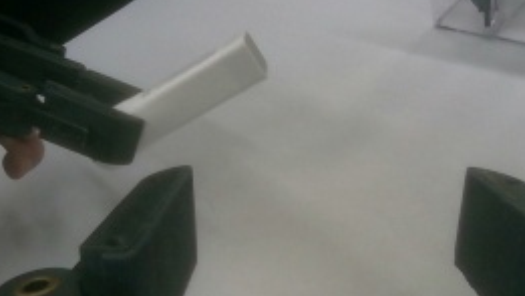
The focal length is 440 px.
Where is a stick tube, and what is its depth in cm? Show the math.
Position in the image: (198, 87)
Opposite edges: (143, 120), (260, 53)
Span in pixels = sqrt((260 - 143)**2 + (120 - 53)**2) = 135 px
True span ~ 6.0 cm
Distance = focal length * true span / span in pixels = 440 * 6.0 / 135 = 19.6 cm
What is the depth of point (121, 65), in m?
0.39
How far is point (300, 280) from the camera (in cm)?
19.1
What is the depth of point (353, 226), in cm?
20.2
